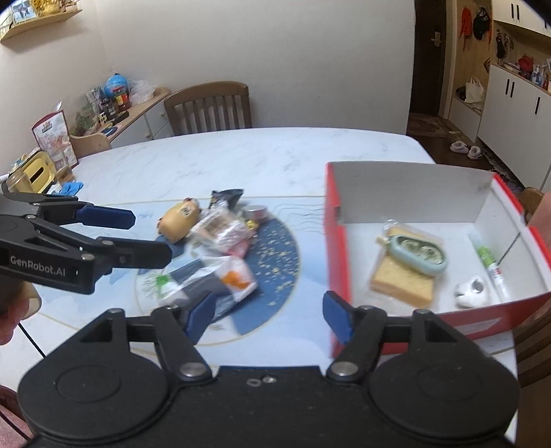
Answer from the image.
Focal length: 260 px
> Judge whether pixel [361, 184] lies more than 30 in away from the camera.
Nope.
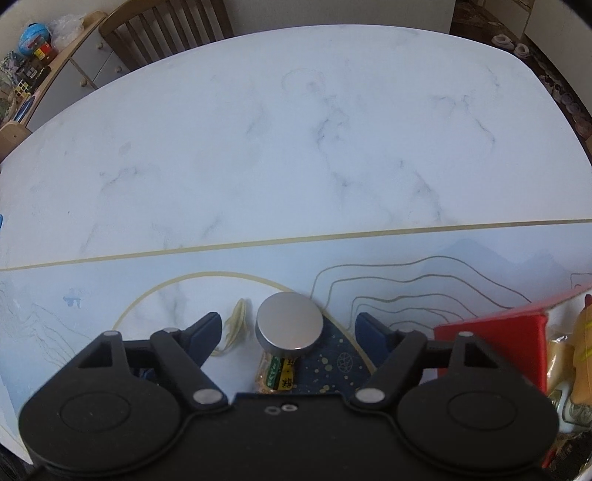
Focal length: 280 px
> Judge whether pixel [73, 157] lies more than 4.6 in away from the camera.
Yep.
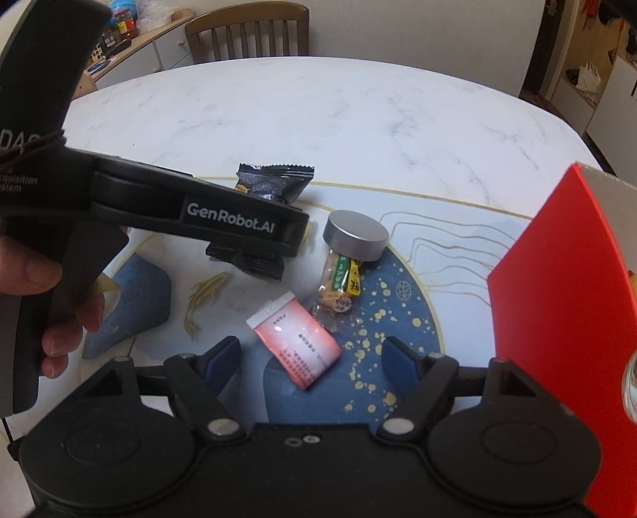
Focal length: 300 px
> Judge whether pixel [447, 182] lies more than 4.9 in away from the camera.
Yep.
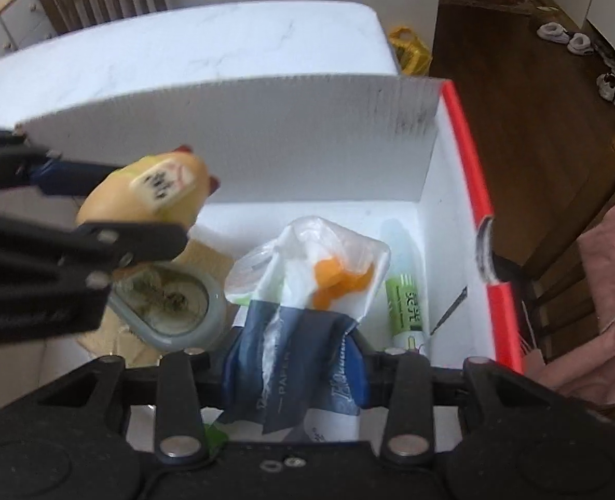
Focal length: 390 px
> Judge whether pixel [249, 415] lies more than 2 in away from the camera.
Yep.
